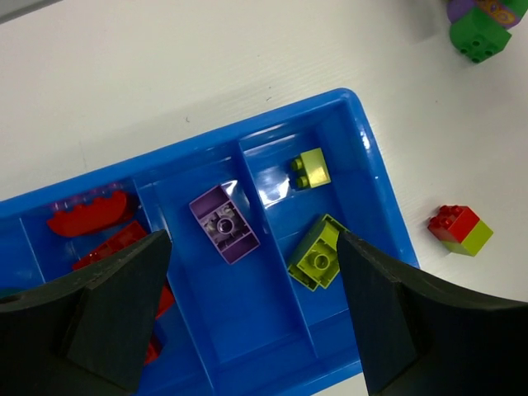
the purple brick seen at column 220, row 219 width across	31 mm
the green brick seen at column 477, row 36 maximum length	49 mm
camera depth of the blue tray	299 mm
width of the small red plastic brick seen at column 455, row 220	36 mm
